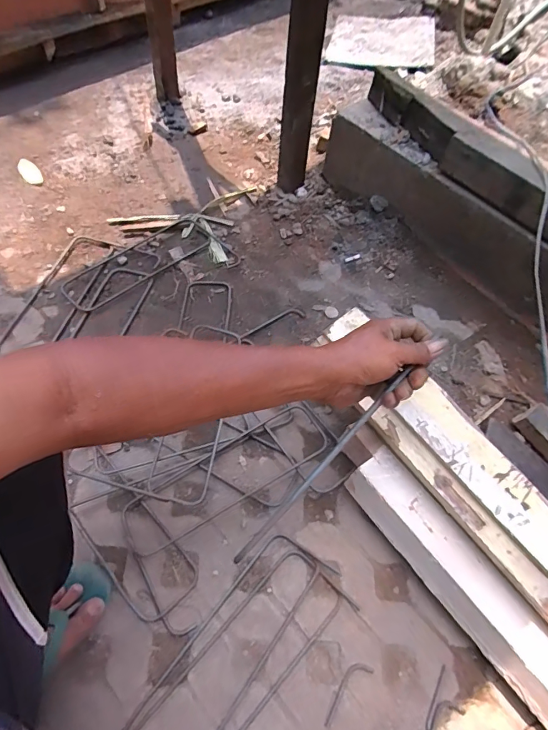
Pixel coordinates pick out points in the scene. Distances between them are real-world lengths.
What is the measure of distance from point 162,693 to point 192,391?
1.550 feet

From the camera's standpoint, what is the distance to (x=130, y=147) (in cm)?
119.0

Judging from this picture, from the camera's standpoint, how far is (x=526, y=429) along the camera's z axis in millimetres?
779

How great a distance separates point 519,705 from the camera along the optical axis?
582 mm

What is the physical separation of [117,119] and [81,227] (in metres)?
0.472

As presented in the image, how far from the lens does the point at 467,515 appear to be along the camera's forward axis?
0.605 meters

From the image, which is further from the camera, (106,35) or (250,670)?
(106,35)

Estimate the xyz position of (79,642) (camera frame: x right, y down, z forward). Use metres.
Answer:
(-0.268, 0.381, 0.598)

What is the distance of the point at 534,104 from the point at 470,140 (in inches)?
16.49

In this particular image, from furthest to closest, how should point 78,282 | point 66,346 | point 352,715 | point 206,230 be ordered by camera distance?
point 206,230
point 78,282
point 352,715
point 66,346

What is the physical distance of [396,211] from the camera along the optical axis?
101.4cm

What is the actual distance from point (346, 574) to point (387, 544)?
80 mm

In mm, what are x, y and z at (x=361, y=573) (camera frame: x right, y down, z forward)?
(136, 324, 669)

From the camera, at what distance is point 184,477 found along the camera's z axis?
2.366 ft

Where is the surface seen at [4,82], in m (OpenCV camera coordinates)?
(-0.834, -0.873, 1.313)

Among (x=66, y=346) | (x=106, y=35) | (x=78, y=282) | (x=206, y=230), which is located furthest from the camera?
(x=106, y=35)

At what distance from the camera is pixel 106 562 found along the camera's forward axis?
0.655 metres

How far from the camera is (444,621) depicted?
638 mm

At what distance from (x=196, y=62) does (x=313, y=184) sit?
0.710 m

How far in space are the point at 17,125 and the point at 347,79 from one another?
1.024 m

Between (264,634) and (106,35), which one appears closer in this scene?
(264,634)

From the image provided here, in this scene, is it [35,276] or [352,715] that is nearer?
[352,715]

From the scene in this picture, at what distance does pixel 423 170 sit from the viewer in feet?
2.974
